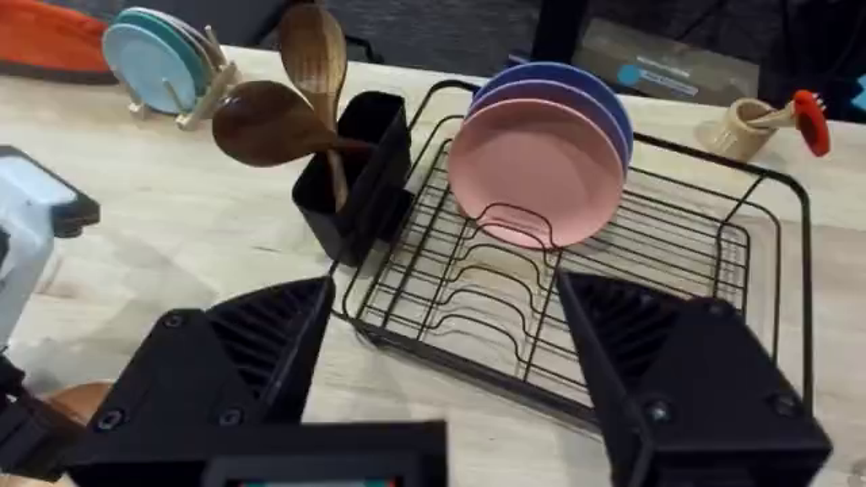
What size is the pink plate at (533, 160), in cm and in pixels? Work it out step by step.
Real size ≈ 17.4 cm
Opposite edges: (448, 173), (623, 173)
Size in the image = 623 - 448 = 175 px
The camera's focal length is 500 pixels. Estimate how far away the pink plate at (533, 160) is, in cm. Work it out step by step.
Distance from the camera = focal length · real size / size in the image = 500 · 17.4 / 175 = 49.7 cm
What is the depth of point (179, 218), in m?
0.57
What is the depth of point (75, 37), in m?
0.62
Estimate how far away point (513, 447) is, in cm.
45.1
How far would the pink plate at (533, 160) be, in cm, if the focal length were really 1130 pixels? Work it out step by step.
Distance from the camera = focal length · real size / size in the image = 1130 · 17.4 / 175 = 112.4 cm
